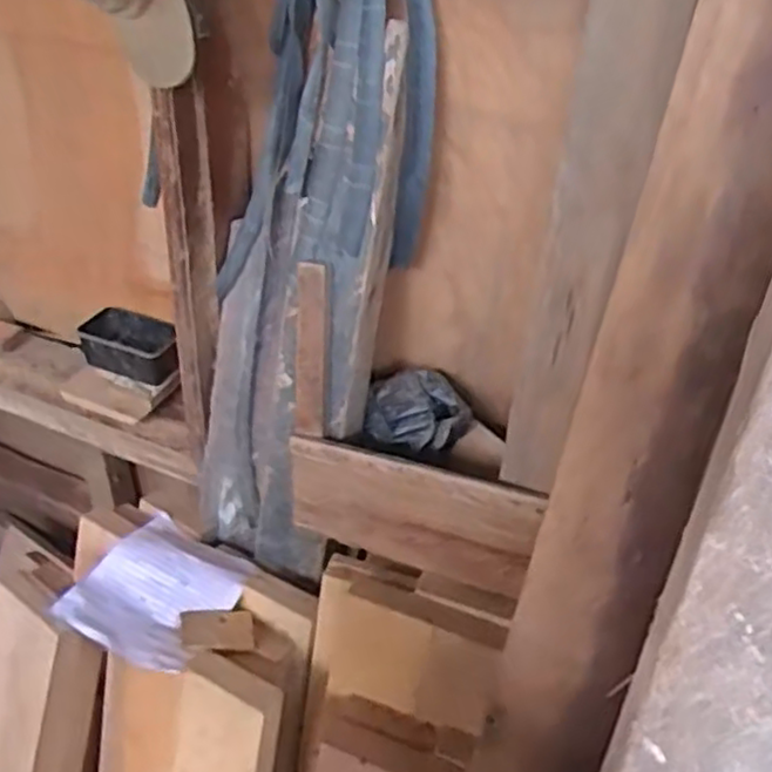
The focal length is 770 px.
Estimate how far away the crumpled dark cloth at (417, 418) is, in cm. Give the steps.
Opposite edges: (363, 419), (475, 419)
True size ≈ 13.0 cm
Size in the image = 475 − 363 = 112 px
Depth = focal length × true size ÷ size in the image = 770 × 13.0 ÷ 112 = 89.4 cm
